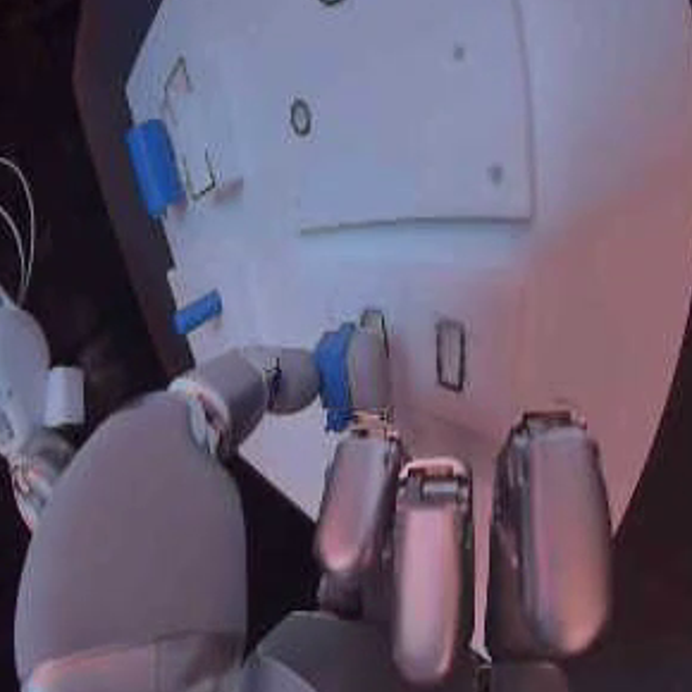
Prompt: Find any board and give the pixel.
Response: x=447, y=99

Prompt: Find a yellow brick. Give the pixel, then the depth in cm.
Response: I don't see a yellow brick.

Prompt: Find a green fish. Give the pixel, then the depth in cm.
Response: I don't see a green fish.

